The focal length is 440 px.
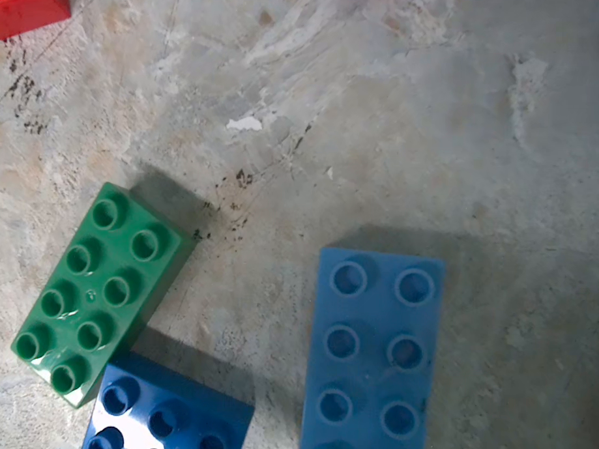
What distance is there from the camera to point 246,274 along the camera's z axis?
0.488 feet

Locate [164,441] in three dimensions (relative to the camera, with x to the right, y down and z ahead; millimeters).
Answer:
(-41, 62, 126)

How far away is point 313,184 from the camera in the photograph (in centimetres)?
15.1

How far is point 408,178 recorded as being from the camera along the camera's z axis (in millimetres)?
152

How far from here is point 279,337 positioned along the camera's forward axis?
14.7 cm

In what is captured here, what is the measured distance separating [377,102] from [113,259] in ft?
0.312

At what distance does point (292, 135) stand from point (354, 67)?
2.7cm

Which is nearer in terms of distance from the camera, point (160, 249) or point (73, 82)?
point (160, 249)

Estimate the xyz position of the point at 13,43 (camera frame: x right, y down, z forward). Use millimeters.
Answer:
(-110, -67, 153)

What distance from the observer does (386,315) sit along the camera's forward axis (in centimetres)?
12.9

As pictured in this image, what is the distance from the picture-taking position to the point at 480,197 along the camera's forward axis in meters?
0.152

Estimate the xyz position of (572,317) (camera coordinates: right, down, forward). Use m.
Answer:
(0.074, 0.026, 0.150)

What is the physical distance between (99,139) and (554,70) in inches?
5.60

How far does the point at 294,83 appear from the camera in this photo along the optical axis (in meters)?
0.154

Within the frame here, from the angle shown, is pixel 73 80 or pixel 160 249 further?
pixel 73 80

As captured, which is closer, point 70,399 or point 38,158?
point 70,399

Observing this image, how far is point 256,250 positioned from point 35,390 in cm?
9.7

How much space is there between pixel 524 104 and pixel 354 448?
0.105 meters

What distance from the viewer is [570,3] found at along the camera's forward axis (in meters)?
0.157

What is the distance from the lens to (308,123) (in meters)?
0.153

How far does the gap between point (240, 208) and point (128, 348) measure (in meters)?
0.060
